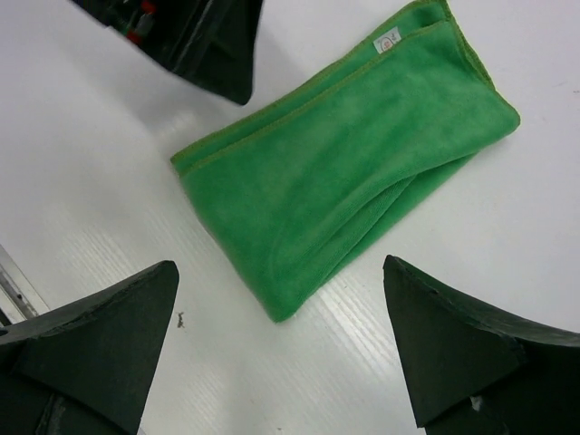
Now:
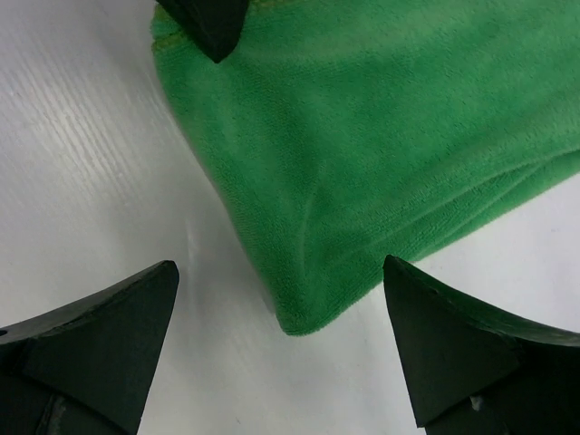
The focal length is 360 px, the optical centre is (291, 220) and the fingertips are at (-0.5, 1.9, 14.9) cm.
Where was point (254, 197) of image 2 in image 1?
[240, 243]
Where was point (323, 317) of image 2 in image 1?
[293, 307]
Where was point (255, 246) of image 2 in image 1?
[243, 271]
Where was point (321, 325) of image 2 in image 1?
[293, 312]
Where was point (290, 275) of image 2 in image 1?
[266, 283]
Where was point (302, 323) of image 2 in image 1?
[282, 312]
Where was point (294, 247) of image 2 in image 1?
[266, 268]
